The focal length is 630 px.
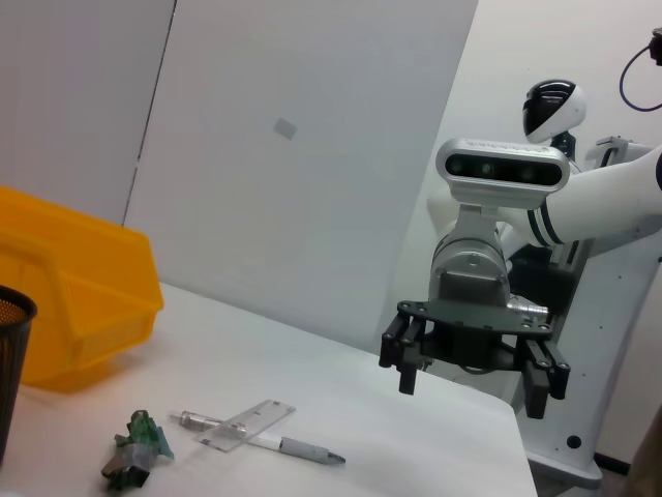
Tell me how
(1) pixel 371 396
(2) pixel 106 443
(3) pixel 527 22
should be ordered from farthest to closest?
(3) pixel 527 22 → (1) pixel 371 396 → (2) pixel 106 443

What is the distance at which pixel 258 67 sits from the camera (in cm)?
87.1

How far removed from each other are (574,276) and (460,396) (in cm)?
134.9

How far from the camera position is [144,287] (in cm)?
60.7

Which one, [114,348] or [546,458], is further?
[546,458]

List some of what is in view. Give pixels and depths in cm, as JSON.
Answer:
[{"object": "bin", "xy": [77, 290], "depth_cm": 61.5}]

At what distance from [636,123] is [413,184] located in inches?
70.82

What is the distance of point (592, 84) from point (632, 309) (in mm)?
838

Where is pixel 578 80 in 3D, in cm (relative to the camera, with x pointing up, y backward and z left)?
(61.7, -229.2, -91.5)

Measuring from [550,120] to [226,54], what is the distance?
4.673ft

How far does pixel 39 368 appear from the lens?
1.633ft

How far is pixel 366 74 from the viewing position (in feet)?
2.79

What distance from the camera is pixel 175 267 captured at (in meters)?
0.92

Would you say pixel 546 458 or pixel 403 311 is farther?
pixel 546 458

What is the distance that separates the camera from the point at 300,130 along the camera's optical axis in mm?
873

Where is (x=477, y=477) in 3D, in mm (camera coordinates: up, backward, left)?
(-207, -581, -140)

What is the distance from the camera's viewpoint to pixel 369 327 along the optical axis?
88.9cm

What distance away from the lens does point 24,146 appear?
2.251ft
